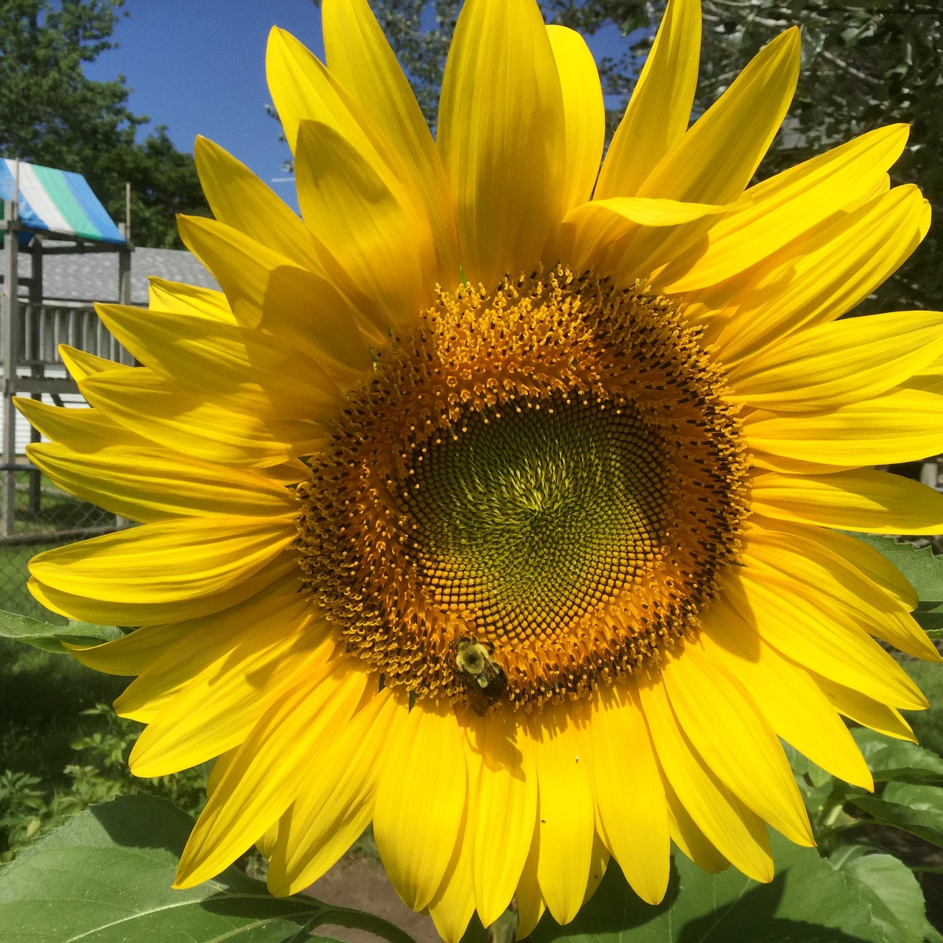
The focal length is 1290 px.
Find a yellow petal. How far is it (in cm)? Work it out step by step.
Position in the image: (158, 484)
Endpoints: (30, 460), (296, 502)
Span in the image = sqrt((296 - 30)**2 + (502 - 460)**2) = 269 px
Actual span ~ 6.3 cm
Distance from the camera = focal length * actual span / span in the image = 1290 * 6.3 / 269 = 30.2 cm
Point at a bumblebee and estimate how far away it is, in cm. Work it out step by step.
Position in the image: (479, 673)
Endpoints: (463, 639), (493, 703)
Span in the image = sqrt((493 - 463)**2 + (703 - 639)**2) = 71 px
Actual span ~ 1.8 cm
Distance from the camera = focal length * actual span / span in the image = 1290 * 1.8 / 71 = 32.7 cm
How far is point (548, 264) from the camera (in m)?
0.320
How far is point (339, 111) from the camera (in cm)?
28.5
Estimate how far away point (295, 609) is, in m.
0.329
